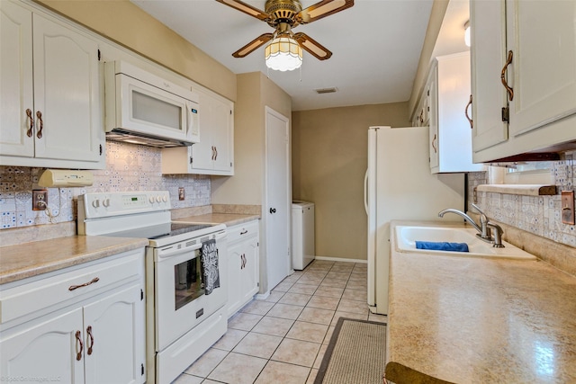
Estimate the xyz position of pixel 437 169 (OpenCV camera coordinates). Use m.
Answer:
(1.10, -0.17, 2.19)

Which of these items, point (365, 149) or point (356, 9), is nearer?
point (356, 9)

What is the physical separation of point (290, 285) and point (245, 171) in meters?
1.48

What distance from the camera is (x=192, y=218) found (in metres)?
2.80

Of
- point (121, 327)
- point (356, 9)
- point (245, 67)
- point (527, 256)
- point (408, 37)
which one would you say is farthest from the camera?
point (245, 67)

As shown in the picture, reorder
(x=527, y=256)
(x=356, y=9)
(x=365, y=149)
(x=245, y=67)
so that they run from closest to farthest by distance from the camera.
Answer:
(x=527, y=256), (x=356, y=9), (x=245, y=67), (x=365, y=149)

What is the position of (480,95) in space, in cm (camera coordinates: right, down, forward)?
(72, -36, 111)

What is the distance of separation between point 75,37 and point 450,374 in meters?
2.18

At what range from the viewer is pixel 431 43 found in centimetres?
207

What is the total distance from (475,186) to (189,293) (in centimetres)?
226

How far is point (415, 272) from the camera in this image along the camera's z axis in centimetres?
111

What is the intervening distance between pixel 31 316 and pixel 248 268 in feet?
6.19

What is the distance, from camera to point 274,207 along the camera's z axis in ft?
11.3

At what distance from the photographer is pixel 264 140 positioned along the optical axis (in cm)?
319

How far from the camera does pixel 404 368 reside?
53 centimetres

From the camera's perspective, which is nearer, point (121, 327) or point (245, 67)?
point (121, 327)

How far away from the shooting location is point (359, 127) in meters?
4.52

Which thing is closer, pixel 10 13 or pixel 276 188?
pixel 10 13

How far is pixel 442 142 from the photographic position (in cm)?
208

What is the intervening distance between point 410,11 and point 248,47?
1.16m

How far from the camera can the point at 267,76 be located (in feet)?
10.7

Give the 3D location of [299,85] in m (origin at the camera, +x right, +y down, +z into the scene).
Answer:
(0.14, -1.29, 3.59)

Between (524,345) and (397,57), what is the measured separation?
9.12ft
